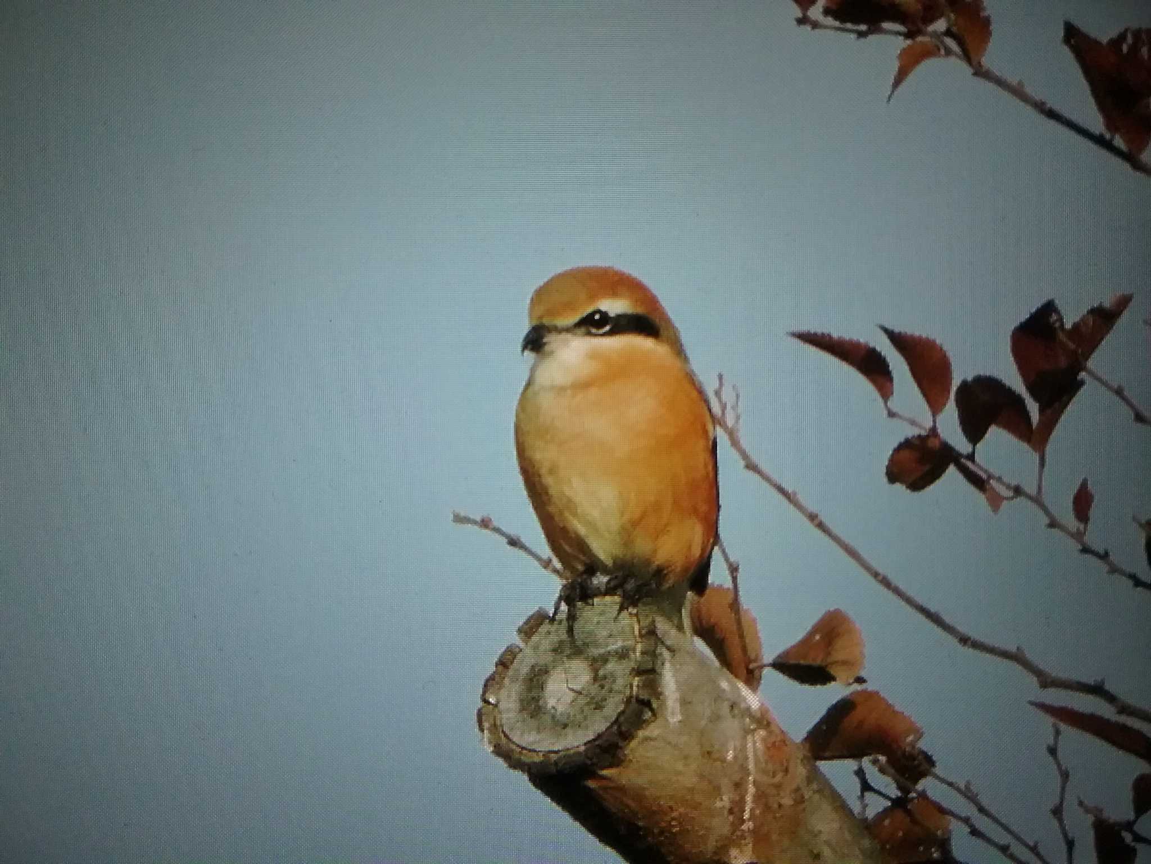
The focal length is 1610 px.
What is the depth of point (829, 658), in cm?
53.4
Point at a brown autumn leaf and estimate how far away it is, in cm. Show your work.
Pixel: (862, 729)
Edges: (807, 733), (919, 727)
Apparent size = √((919 - 807)² + (733 - 727)²) = 112 px
True size ≈ 3.6 cm
Distance from the camera = focal length · true size / apparent size = 1610 · 3.6 / 112 = 51.8 cm
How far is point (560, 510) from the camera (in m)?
0.624
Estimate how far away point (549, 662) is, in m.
0.502
